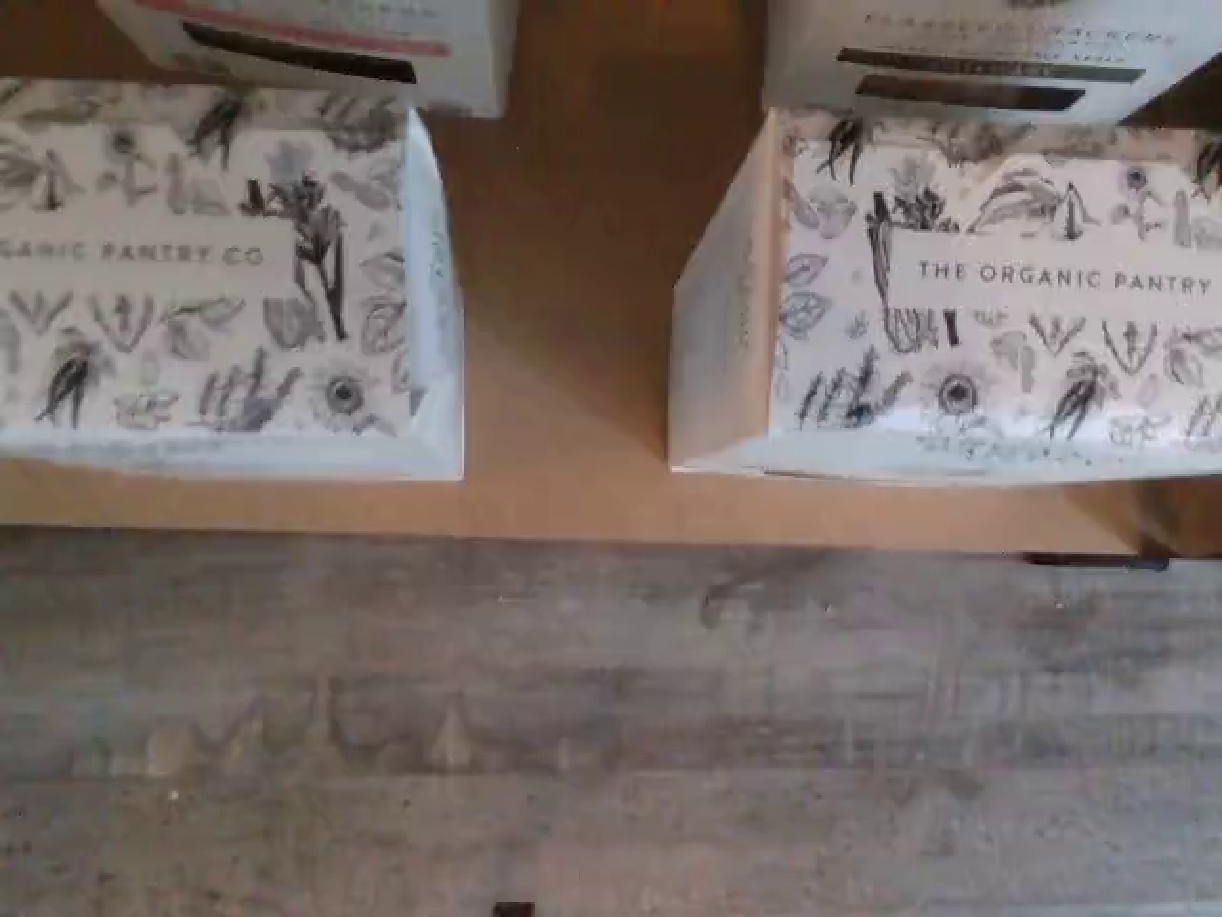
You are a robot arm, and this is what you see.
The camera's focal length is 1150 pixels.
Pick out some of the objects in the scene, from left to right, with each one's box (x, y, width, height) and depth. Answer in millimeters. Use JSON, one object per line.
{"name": "white patterned cracker box", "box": [0, 80, 464, 400], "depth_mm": 208}
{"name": "white patterned cracker box", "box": [99, 0, 420, 117], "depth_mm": 343}
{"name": "white patterned cracker box", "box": [670, 111, 552, 374], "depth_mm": 218}
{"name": "white patterned cracker box", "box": [764, 0, 458, 124], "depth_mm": 351}

